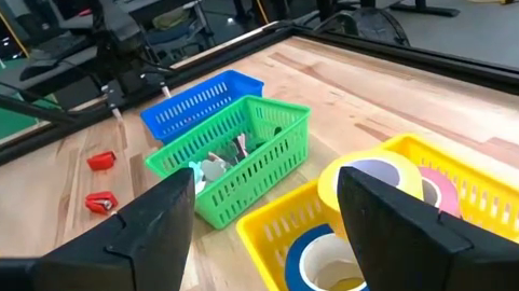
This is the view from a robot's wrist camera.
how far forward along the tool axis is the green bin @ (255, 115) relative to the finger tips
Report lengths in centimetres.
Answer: 30.9
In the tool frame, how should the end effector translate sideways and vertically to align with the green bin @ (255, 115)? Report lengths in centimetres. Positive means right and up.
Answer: 0.9, -8.9
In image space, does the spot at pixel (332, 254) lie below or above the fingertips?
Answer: below
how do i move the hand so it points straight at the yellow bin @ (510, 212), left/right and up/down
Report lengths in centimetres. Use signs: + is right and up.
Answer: 14.8, -6.5
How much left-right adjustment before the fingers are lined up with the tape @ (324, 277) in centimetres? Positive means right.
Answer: 4.2
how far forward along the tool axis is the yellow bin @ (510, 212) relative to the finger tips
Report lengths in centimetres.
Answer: 7.5
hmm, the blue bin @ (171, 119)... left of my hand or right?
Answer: left
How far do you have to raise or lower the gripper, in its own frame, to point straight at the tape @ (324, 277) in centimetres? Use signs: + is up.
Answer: -11.0
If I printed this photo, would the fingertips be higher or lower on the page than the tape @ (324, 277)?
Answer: higher
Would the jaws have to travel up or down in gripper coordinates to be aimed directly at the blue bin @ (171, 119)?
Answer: down
